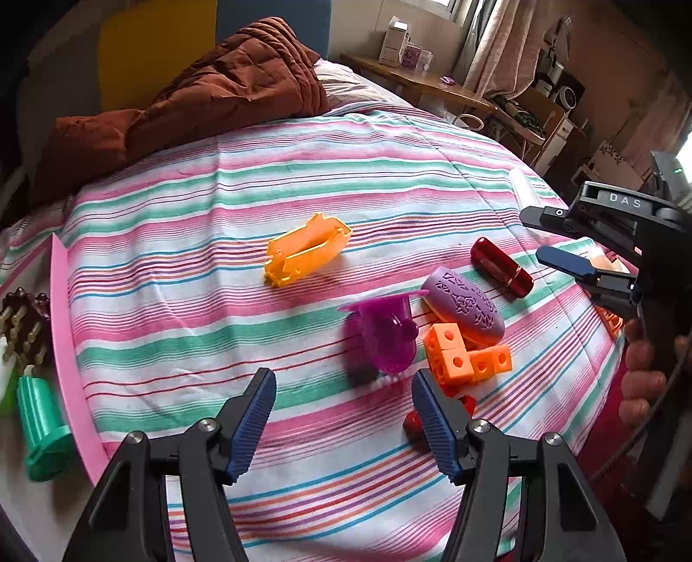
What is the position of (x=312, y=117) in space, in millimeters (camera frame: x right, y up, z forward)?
(-50, 294, 349)

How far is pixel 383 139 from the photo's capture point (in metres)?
0.326

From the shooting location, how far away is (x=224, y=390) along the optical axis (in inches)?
5.48

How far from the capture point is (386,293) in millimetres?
199

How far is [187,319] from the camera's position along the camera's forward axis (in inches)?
6.13

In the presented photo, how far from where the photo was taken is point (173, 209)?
7.95 inches

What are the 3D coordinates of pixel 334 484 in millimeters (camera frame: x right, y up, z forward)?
(-5, -101, 122)

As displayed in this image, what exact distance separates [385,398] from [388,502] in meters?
0.067

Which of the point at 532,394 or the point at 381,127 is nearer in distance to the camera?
the point at 532,394

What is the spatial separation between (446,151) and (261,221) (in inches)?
13.12

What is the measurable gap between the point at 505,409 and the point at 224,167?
35.0cm

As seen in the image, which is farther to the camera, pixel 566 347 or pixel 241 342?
pixel 566 347

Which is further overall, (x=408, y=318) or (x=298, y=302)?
(x=298, y=302)

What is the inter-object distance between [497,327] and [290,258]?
6.01 inches

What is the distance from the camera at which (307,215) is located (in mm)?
226

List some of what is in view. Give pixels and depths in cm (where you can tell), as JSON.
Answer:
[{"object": "green spool", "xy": [41, 432]}, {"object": "orange cube blocks", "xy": [457, 359], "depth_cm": 15.7}, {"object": "orange mould", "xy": [305, 255], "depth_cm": 17.3}, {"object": "pink-rimmed tray", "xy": [65, 346]}]

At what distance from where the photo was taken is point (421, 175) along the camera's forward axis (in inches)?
11.73

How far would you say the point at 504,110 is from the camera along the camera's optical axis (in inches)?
40.87
